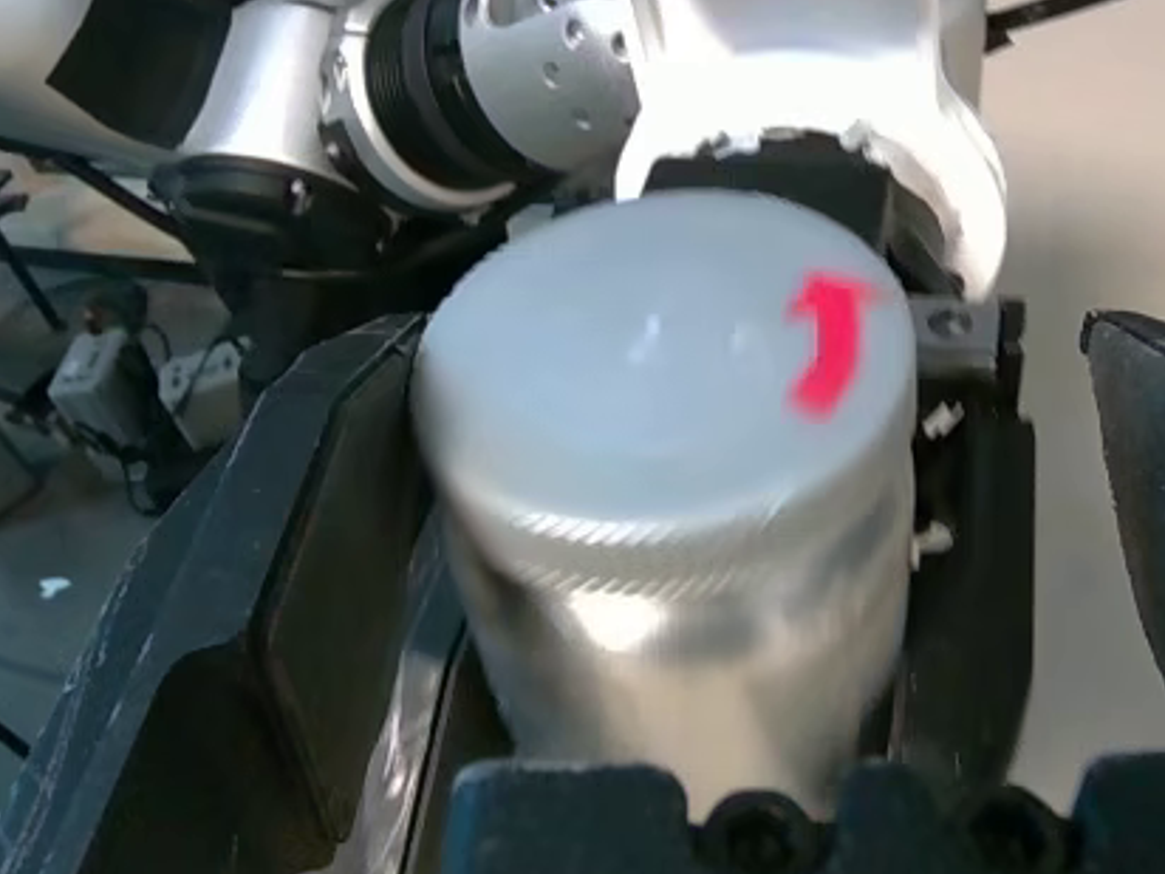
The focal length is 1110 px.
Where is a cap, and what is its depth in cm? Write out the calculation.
Pixel: (631, 374)
Edges: (417, 388), (914, 388)
Size in pixels = 914 − 417 = 497 px
Physical size ≈ 5.1 cm
Distance from the camera = focal length × physical size / size in pixels = 1110 × 5.1 / 497 = 11.4 cm
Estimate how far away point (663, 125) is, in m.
0.20
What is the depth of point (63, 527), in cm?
154.4
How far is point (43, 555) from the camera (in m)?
1.51
